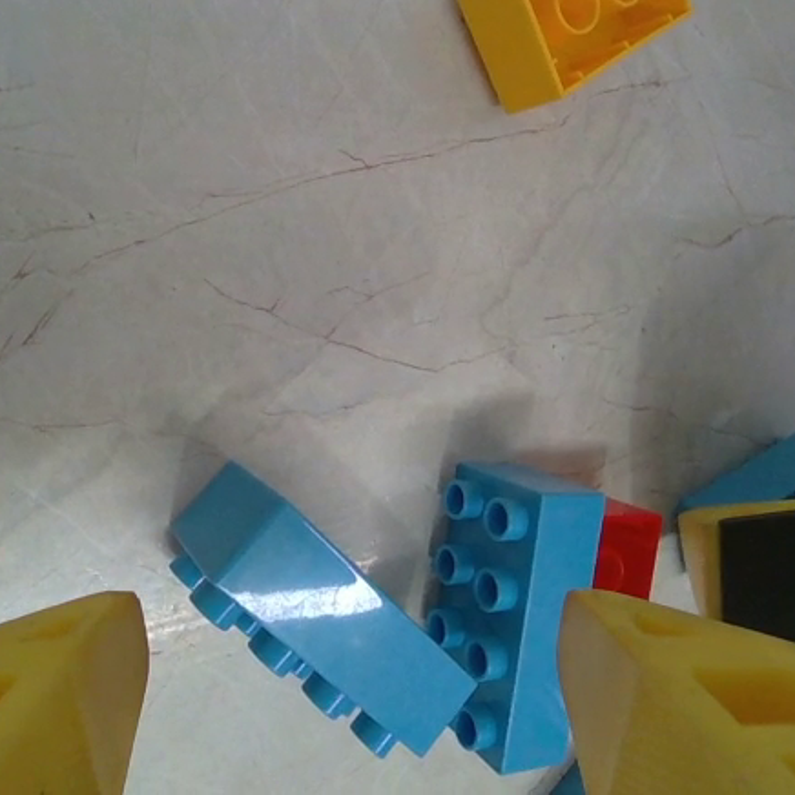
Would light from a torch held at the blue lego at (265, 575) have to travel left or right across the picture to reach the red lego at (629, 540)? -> right
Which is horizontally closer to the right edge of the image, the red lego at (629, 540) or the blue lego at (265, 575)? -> the red lego
